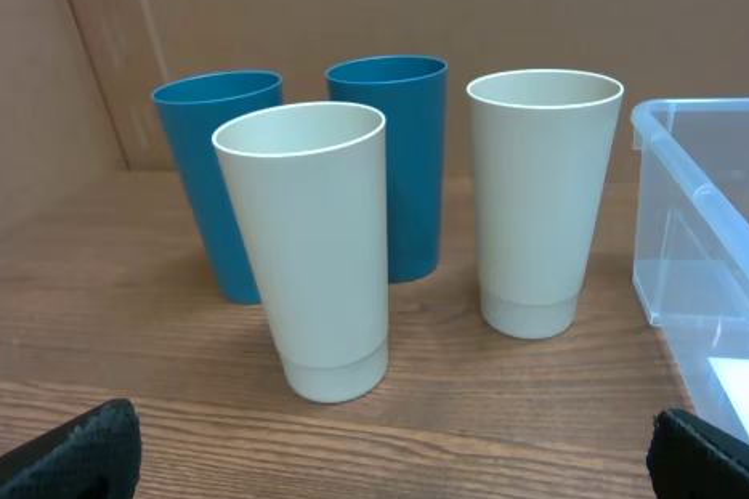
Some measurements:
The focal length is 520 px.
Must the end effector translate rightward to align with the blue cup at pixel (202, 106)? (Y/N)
N

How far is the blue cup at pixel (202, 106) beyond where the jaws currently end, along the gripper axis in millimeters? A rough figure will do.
264

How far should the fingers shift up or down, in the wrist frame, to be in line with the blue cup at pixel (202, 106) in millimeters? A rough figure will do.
up by 5

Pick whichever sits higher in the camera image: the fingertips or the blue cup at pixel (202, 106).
the blue cup at pixel (202, 106)

